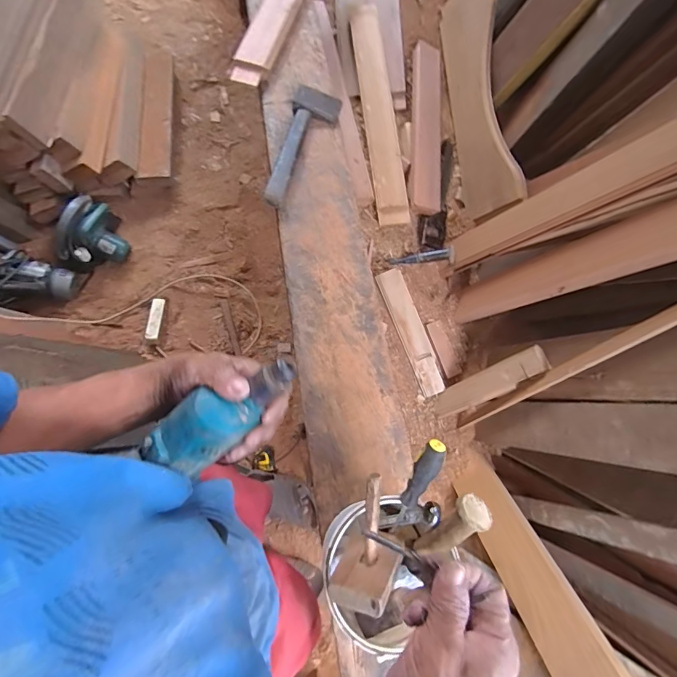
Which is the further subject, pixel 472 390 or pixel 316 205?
pixel 472 390

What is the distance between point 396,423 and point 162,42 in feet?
7.011

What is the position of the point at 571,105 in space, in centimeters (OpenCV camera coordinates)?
(57.0, -57.0, 102.5)

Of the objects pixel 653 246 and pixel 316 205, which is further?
pixel 316 205

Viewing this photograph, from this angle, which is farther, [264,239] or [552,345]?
[264,239]

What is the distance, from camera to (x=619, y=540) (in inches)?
31.32

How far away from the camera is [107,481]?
32.7 centimetres

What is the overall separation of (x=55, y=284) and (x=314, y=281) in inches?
41.45

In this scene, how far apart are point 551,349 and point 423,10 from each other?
3.745 feet

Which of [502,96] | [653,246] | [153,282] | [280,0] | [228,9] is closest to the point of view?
[653,246]

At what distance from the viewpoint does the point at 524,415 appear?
966 millimetres

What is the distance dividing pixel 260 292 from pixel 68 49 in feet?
3.422

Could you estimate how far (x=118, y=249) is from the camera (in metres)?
1.479

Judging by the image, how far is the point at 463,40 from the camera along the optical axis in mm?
1261

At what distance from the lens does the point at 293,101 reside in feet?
3.227

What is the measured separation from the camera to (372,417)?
0.797 m

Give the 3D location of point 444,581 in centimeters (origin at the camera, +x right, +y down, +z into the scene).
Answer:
(7.9, 18.1, 31.3)

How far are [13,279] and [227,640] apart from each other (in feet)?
4.628

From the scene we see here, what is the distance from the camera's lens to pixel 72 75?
4.744 feet

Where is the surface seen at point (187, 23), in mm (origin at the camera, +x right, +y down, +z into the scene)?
(-697, -1453, 1934)

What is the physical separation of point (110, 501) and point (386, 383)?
1.857 feet

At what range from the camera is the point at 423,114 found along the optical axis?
1309mm

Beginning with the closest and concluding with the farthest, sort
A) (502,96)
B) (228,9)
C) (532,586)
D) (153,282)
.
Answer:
(532,586) → (502,96) → (153,282) → (228,9)
